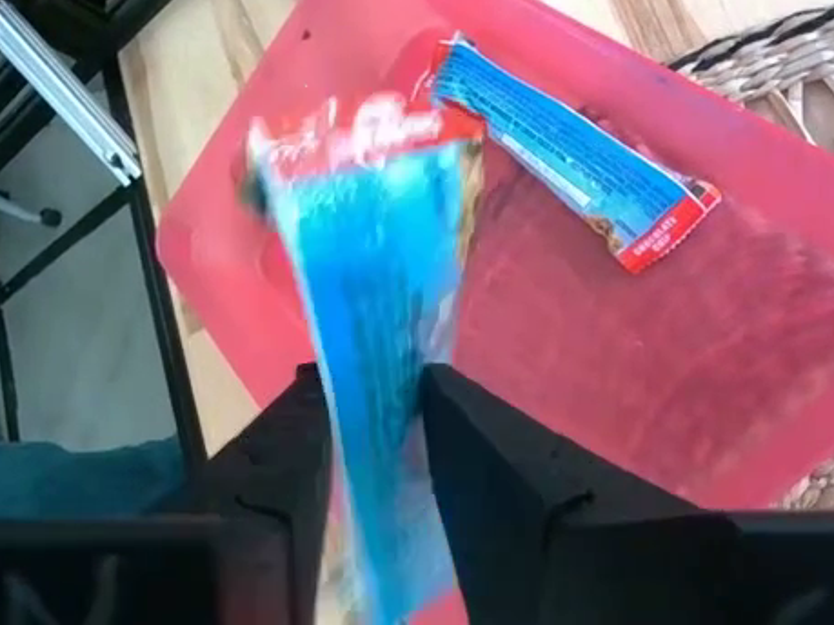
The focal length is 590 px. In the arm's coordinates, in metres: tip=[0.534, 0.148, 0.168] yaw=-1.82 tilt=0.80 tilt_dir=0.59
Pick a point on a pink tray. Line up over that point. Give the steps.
Pink tray: at (773, 317)
Going straight down, the gripper lands at: (389, 394)
Offset right in the picture ~ 0.056 m
Offset up in the picture ~ 0.024 m
Picture right, in the arm's axes = (cos(yaw), sin(yaw)) = (cos(-1.82), sin(-1.82)) = (-0.247, -0.969)
Picture up, in the arm's axes = (-sin(yaw), cos(yaw)) = (0.969, -0.247)
Move = offset right * picture right + offset up * picture up = 0.056 * (-0.247, -0.969) + 0.024 * (0.969, -0.247) = (0.009, -0.060) m
Goal = tip + move = (0.534, 0.148) + (0.009, -0.060) = (0.543, 0.088) m
Distance to move = sqrt(0.009**2 + (-0.060)**2) = 0.061 m
Lined up before the move (within 0.02 m)? 0.061 >= 0.02, so no
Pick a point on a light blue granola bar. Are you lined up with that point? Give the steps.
Light blue granola bar: at (373, 244)
Going straight down, the gripper lands at: (389, 394)
Offset right in the picture ~ 0.011 m (measured parallel to the ground, though from here the point appears left of the landing spot)
Offset up in the picture ~ 0.022 m
Picture right, in the arm's axes = (cos(yaw), sin(yaw)) = (cos(-1.82), sin(-1.82)) = (-0.247, -0.969)
Picture up, in the arm's axes = (-sin(yaw), cos(yaw)) = (0.969, -0.247)
Move = offset right * picture right + offset up * picture up = 0.011 * (-0.247, -0.969) + 0.022 * (0.969, -0.247) = (0.019, -0.016) m
Goal = tip + move = (0.534, 0.148) + (0.019, -0.016) = (0.553, 0.132) m
Distance to move = sqrt(0.019**2 + (-0.016)**2) = 0.025 m
Lined up (within 0.02 m)? 0.025 >= 0.02, so no
